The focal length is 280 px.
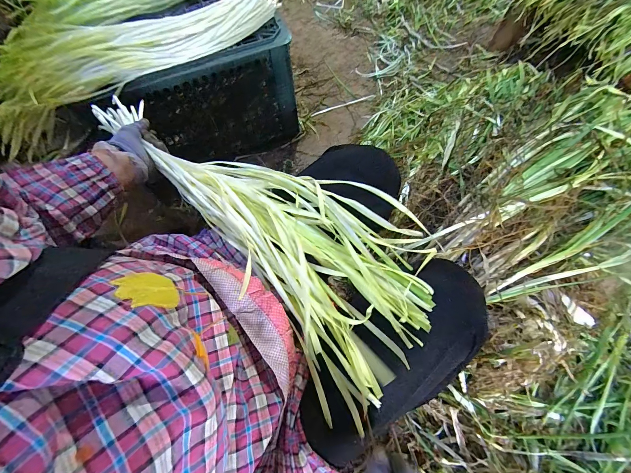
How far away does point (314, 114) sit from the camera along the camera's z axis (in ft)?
3.040

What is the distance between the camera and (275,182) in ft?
1.316

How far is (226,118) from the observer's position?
761 mm

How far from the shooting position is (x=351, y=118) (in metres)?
0.934

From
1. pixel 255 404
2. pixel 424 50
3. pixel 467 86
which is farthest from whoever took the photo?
pixel 424 50

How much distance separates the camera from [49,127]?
590 millimetres

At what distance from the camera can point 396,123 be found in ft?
2.853

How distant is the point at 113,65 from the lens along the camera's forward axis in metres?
0.556

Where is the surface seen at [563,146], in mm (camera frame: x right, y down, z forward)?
(404, -147, 456)

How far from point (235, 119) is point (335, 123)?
1.080ft

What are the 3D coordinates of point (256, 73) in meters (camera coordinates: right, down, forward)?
(-0.140, -0.389, 0.668)

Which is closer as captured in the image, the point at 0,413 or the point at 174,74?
the point at 0,413

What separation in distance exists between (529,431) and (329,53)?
1.224 metres

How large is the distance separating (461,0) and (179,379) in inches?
61.04

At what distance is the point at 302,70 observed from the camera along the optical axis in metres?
1.021

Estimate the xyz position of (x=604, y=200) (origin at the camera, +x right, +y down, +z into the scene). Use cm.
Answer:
(49.3, -6.1, 47.8)

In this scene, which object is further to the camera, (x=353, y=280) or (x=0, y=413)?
(x=353, y=280)

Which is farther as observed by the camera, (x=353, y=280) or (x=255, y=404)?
(x=353, y=280)

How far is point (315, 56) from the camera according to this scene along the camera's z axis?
1040 millimetres

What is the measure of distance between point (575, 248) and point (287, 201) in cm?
45.5

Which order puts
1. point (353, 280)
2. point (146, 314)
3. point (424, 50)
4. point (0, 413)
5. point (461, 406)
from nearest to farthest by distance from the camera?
point (0, 413) → point (146, 314) → point (353, 280) → point (461, 406) → point (424, 50)

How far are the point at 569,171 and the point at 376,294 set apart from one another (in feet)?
1.286

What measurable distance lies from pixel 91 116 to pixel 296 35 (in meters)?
0.835
